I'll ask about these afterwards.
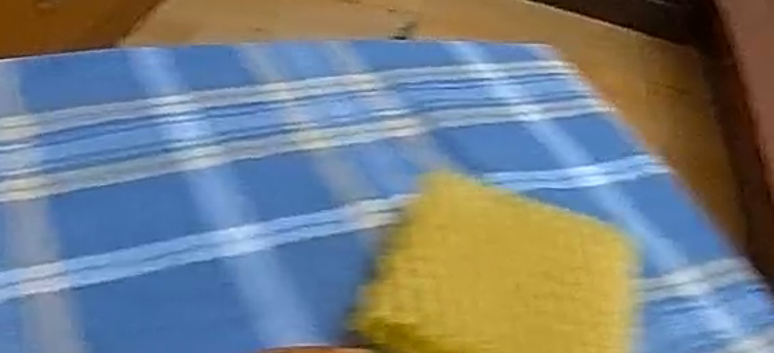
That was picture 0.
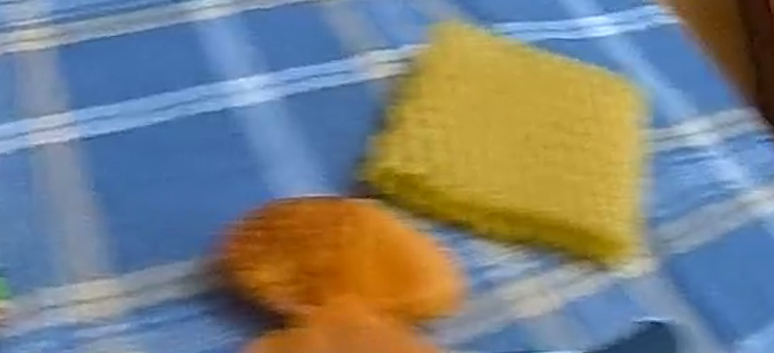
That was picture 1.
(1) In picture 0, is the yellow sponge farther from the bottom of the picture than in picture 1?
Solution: no
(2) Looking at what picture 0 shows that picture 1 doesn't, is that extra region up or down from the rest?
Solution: up
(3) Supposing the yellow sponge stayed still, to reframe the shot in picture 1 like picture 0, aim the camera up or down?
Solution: up
